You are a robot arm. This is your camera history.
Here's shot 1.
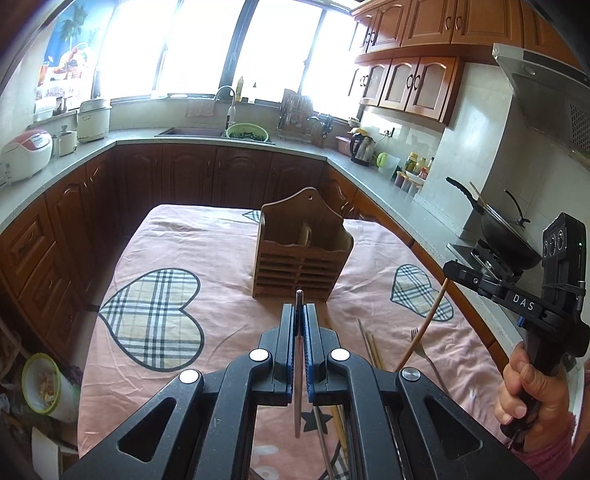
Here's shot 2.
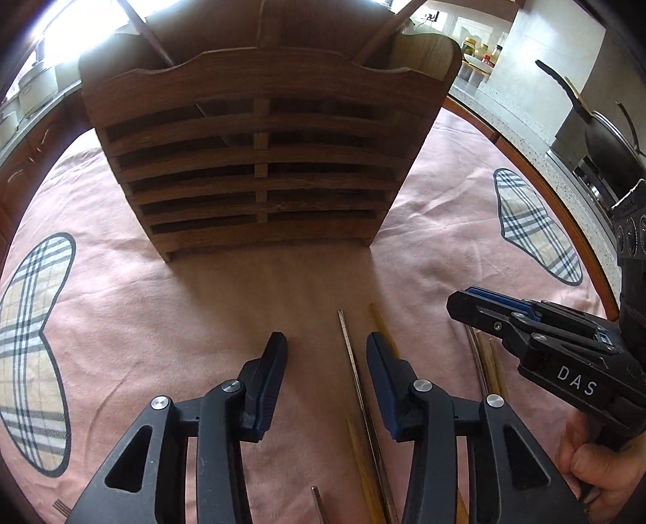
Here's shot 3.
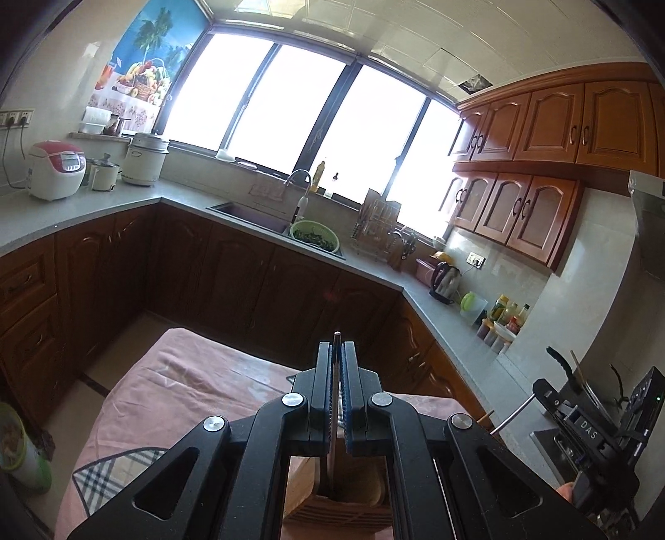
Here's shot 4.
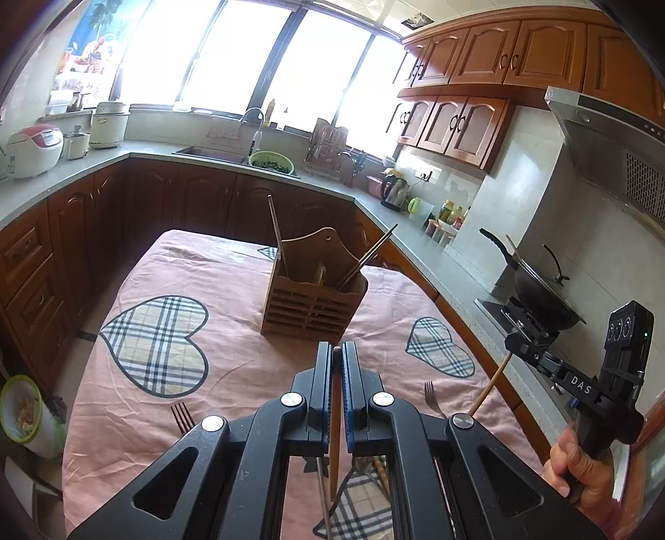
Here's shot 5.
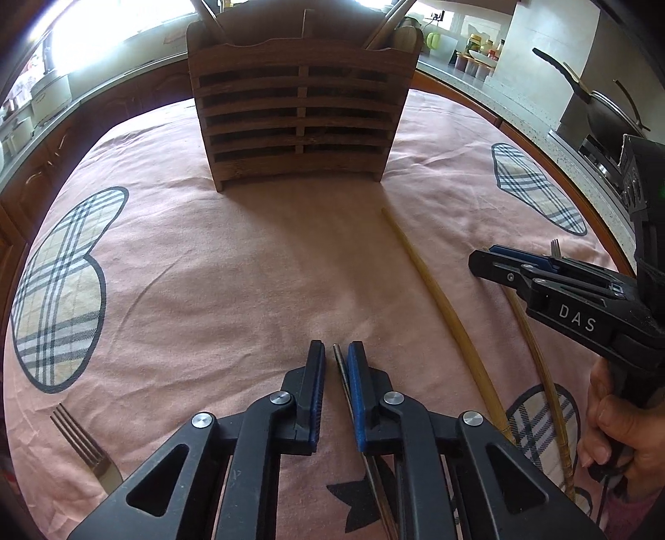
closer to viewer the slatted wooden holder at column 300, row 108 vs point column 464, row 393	point column 464, row 393
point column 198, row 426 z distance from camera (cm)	6.4
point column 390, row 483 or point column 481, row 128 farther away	point column 481, row 128
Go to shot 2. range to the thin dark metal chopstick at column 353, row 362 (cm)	13.4
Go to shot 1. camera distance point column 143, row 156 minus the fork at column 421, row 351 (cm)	75.9
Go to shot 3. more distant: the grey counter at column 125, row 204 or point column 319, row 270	point column 319, row 270
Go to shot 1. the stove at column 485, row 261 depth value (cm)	69.7
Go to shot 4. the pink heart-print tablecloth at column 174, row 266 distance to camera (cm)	50.8
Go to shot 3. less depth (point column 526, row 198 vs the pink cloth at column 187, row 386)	pink cloth at column 187, row 386
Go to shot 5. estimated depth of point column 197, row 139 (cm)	24.4
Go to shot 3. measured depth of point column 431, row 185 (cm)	184.3
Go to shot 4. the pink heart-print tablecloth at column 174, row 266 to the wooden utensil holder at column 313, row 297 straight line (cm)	33.3
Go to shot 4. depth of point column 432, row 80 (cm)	120.7
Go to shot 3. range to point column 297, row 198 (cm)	169.4
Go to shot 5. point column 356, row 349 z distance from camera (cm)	11.9
